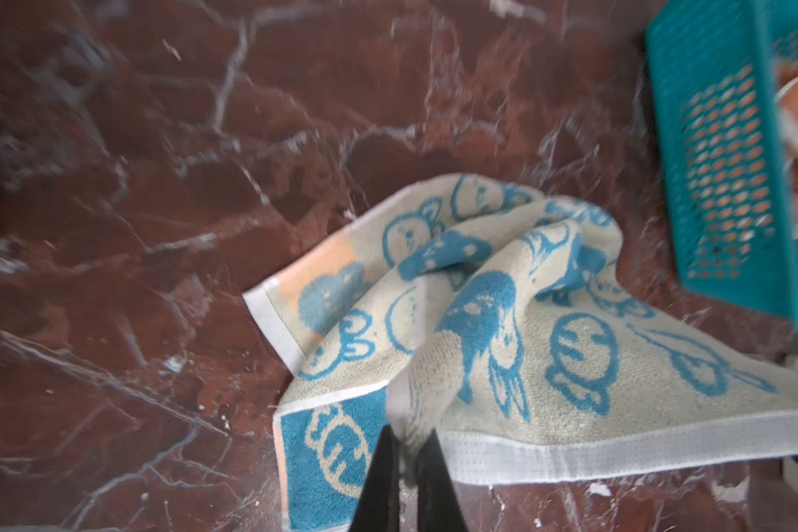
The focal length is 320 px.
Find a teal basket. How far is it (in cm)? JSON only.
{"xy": [721, 31], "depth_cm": 27.2}
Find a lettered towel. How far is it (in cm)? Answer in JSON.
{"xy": [503, 353], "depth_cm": 14.4}
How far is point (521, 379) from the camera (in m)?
0.145
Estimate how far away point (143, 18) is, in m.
0.216
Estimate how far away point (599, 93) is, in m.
0.331
